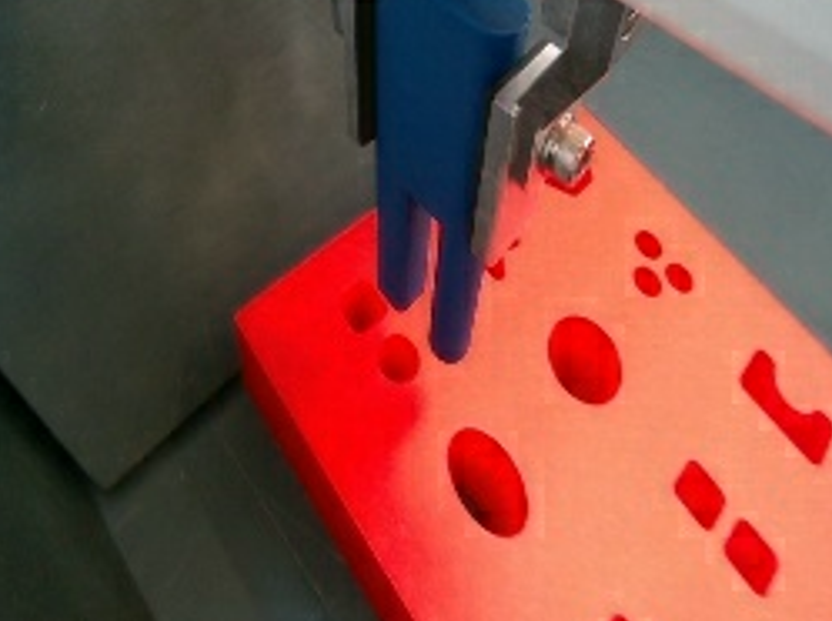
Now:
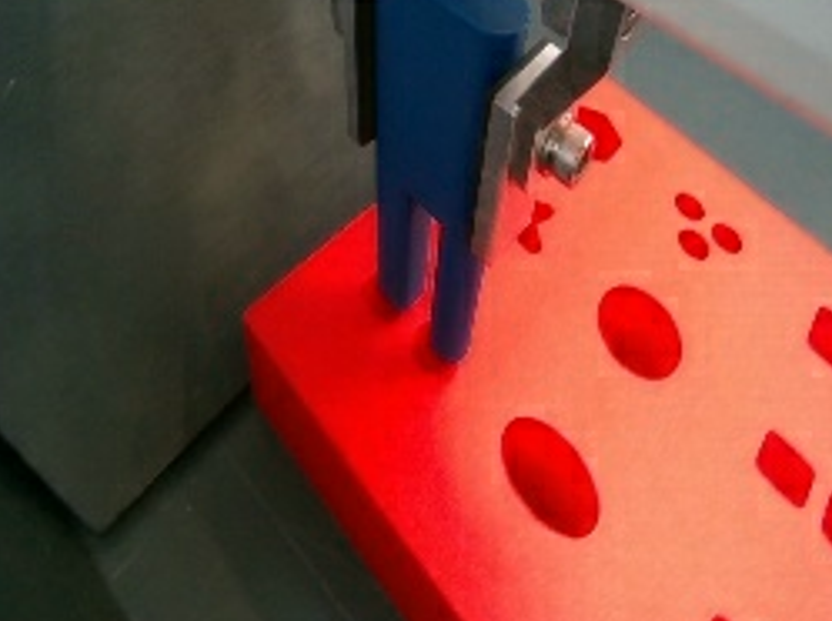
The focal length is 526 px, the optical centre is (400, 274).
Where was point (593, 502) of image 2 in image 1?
[523, 507]
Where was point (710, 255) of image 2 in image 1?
[661, 292]
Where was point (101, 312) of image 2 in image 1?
[113, 303]
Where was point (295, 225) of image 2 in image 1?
[287, 233]
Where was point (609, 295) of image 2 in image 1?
[561, 324]
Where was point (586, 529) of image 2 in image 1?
[514, 530]
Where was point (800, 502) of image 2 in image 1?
[708, 525]
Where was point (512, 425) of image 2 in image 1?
[460, 434]
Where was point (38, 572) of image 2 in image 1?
[54, 519]
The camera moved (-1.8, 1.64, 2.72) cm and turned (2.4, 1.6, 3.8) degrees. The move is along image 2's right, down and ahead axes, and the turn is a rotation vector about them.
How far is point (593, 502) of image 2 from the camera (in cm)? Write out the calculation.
Match in image 1: (523, 507)
Lens distortion: small, but non-square pixels can throw off triangulation
Depth ≈ 18.0 cm
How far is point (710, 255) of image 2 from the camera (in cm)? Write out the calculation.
Match in image 1: (661, 292)
Lens distortion: small
With the camera's turn undone = (661, 292) rotated by (-2.4, -1.6, -3.8) degrees = (645, 297)
Parallax in x = 645 - 710 = -65 px
Pixels from centre = 645 - 400 = 245 px
Depth = (focal length × move right - pixels from centre × move ahead) / parallax = (526 × (-1.8) - 245 × 2.72) / (-65) = (-946.8 - 666.4) / (-65) = -1613.2 / (-65) = 24.8 cm
